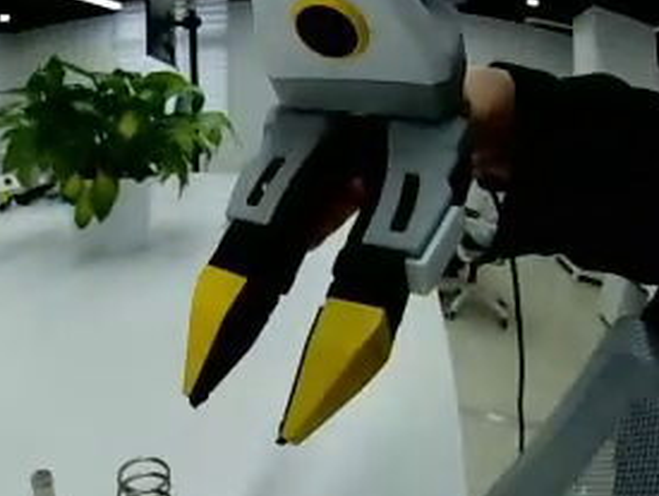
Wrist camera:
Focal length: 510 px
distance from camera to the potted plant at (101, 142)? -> 69.6 centimetres.
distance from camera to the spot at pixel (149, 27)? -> 189.4 centimetres.
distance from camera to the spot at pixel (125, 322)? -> 52.8 centimetres.
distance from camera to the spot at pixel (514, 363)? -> 254.0 centimetres.
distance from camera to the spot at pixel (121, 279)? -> 66.9 centimetres.
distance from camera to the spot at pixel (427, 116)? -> 19.4 centimetres.
